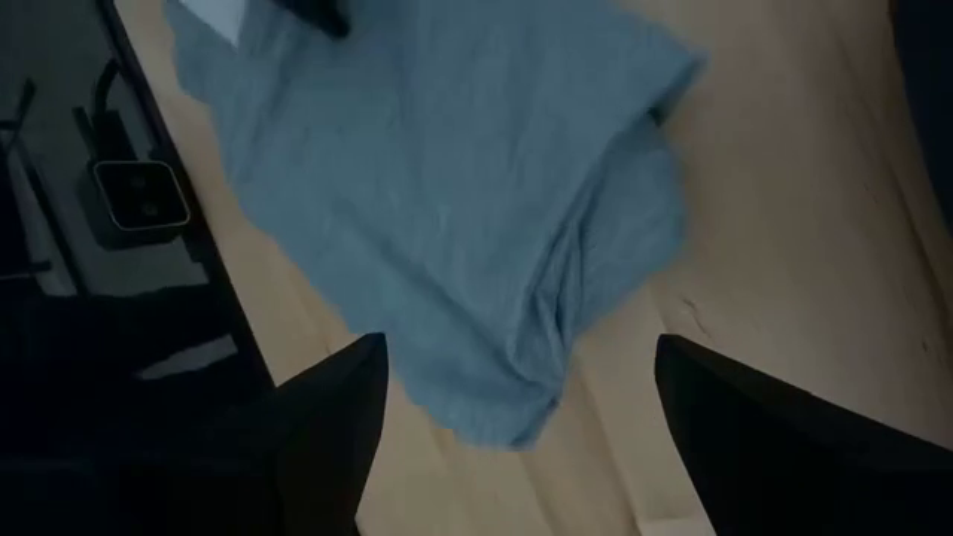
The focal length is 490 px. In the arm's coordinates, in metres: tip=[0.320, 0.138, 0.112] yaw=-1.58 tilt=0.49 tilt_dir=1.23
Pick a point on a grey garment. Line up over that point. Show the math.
Grey garment: at (451, 170)
Spot straight below the gripper: (616, 268)
Gap right in the picture ≈ -0.075 m
Gap up in the picture ≈ 0.040 m
Picture right, in the arm's axes = (cos(yaw), sin(yaw)) = (cos(-1.58), sin(-1.58)) = (-0.009, -1.000)
Picture up, in the arm's axes = (-sin(yaw), cos(yaw)) = (1.000, -0.009)
Move = gap right × picture right + gap up × picture up = -0.075 × (-0.009, -1.000) + 0.040 × (1.000, -0.009) = (0.041, 0.075) m
Goal = tip + move = (0.320, 0.138) + (0.041, 0.075) = (0.361, 0.213) m
Distance to move = √(0.041² + 0.075²) = 0.085 m
Already lined up (within 0.02 m)? 0.085 ≥ 0.02, so no
